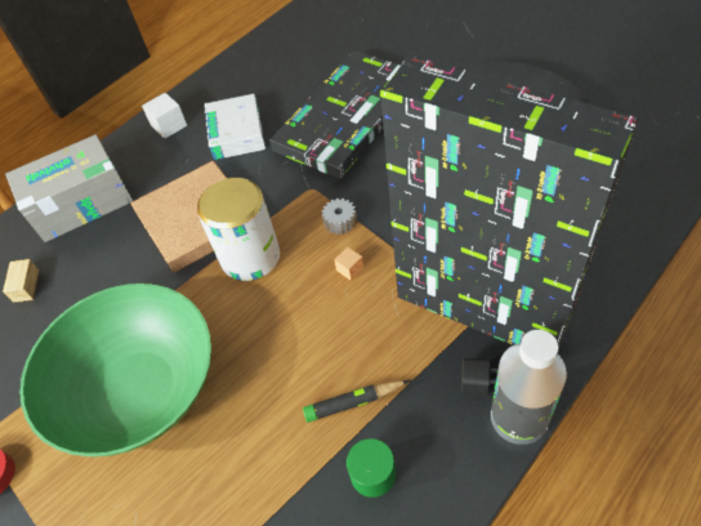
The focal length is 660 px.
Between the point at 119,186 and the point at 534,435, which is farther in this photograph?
the point at 119,186

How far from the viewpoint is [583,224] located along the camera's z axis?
20.44 inches

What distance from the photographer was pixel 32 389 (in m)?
0.695

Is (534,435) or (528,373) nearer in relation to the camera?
(528,373)

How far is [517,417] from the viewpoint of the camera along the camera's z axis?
605 millimetres

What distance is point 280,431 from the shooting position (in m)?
0.690

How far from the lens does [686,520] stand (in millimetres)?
1270

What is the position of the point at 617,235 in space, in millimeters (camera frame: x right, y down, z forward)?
(326, -34, 791)

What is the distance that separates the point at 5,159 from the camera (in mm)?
2084

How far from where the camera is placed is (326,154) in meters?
0.890

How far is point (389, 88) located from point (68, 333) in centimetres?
46.1

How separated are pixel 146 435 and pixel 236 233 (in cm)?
23.0

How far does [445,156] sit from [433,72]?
0.067 m

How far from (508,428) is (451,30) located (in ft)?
2.226

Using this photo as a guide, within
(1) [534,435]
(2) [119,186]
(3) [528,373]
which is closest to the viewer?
(3) [528,373]

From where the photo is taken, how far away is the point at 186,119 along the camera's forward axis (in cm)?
99.3

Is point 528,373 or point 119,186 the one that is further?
point 119,186

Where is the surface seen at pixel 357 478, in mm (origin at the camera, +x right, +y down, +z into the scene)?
(7, 203, 615)

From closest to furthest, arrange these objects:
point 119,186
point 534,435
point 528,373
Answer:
point 528,373 → point 534,435 → point 119,186

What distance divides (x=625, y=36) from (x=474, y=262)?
590mm

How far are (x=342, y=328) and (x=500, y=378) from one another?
223 mm

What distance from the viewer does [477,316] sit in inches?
27.95

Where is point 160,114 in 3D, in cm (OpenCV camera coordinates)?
(-26.8, -21.1, 94.6)
